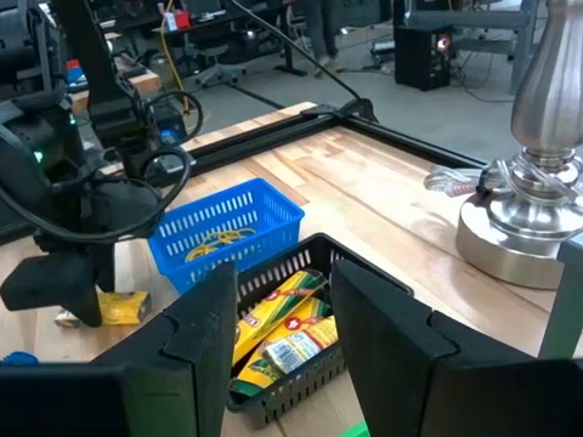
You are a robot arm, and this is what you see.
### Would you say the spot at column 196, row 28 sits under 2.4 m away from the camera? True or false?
false

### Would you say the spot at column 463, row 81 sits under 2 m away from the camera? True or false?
false

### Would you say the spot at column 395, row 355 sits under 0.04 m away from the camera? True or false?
false

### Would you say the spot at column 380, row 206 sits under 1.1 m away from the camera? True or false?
true

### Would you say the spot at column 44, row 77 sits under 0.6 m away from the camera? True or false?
true

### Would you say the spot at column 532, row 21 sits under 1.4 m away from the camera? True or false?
false

